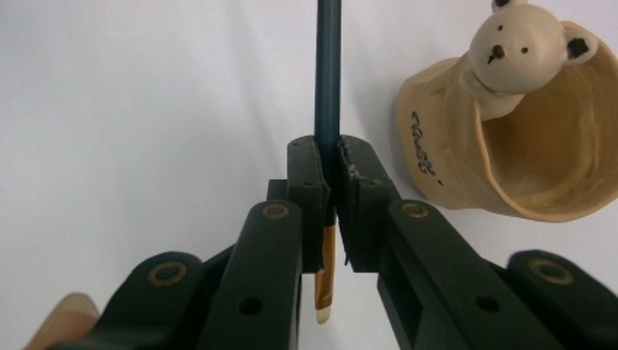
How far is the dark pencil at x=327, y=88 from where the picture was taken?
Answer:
Approximately 0.088 m.
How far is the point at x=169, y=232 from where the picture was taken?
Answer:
Approximately 0.184 m.
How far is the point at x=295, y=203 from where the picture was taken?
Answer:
Approximately 0.078 m.
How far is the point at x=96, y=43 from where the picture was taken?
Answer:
Approximately 0.183 m.
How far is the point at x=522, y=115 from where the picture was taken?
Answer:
Approximately 0.165 m.
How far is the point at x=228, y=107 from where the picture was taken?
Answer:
Approximately 0.187 m.
